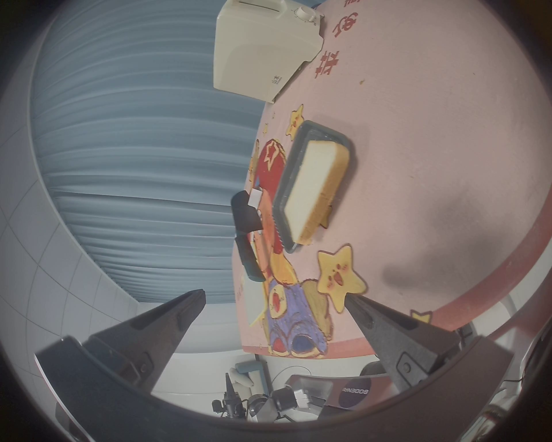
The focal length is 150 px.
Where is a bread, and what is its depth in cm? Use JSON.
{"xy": [325, 163], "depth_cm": 11.1}
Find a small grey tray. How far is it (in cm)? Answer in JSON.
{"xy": [309, 131], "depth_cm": 16.1}
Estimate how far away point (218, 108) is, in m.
0.671
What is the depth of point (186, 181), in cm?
95.0
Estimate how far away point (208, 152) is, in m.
0.847
